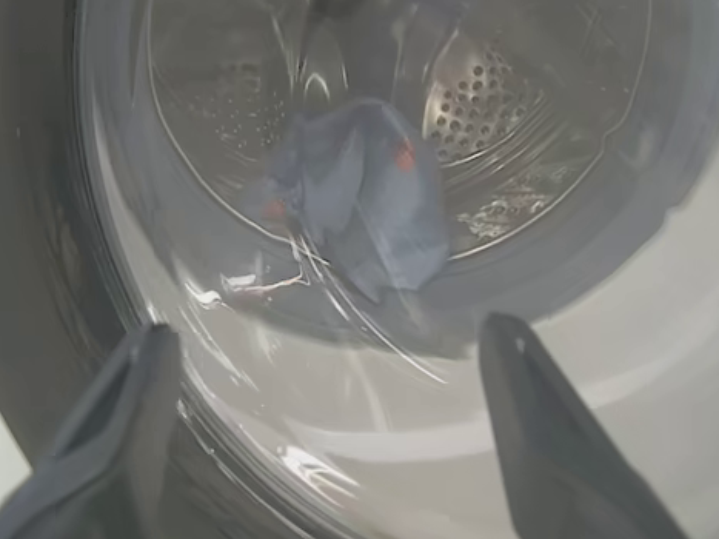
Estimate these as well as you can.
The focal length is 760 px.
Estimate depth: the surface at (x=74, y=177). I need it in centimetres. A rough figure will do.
around 34 cm
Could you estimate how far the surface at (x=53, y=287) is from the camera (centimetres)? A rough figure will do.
around 35 cm
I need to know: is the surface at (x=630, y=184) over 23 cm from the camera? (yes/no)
yes
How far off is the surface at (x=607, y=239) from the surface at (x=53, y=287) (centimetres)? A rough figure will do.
around 29 cm
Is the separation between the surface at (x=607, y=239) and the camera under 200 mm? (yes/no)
no
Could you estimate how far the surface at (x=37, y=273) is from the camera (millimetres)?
around 349 mm
